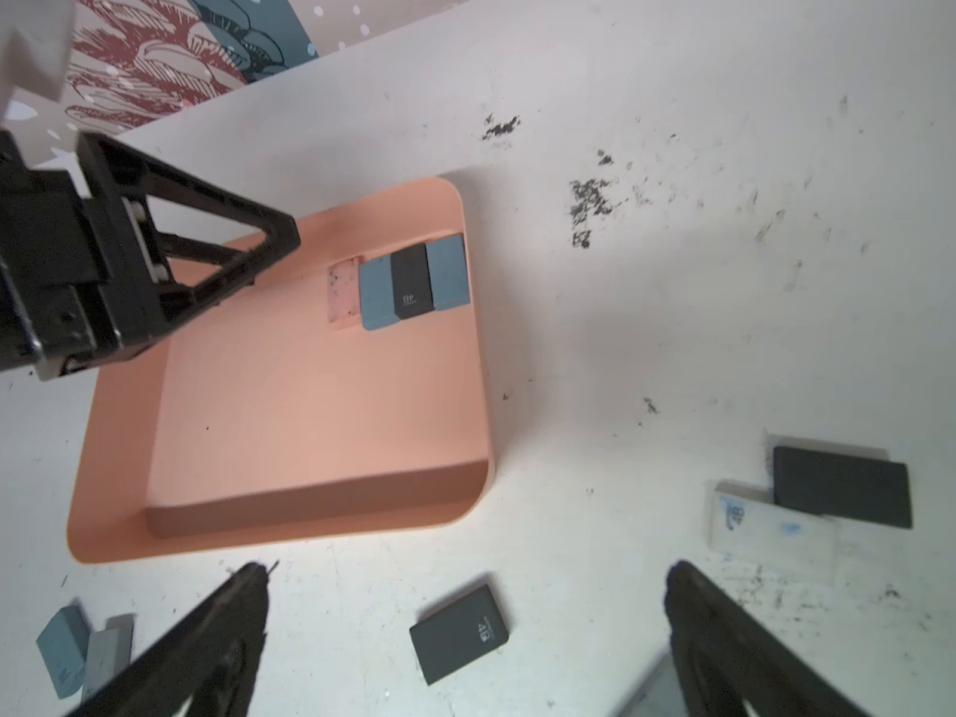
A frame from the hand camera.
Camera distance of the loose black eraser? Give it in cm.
19.8 cm
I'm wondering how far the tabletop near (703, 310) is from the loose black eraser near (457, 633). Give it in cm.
20.1 cm
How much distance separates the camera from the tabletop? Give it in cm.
21.8 cm
